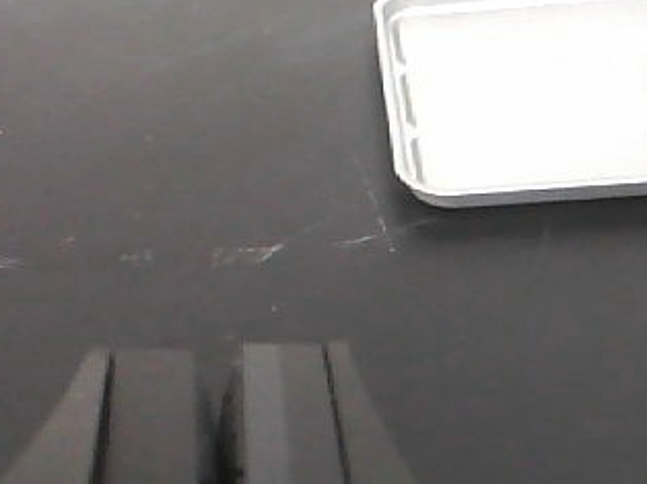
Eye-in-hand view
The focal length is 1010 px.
I want to know how far the spot at (205, 52) is from the camera.

That's 42.8 cm.

Give me the depth of the spot at (577, 328).

It's 29.7 cm away.

Distance of the spot at (569, 227) from the lens?

The depth is 32.8 cm.

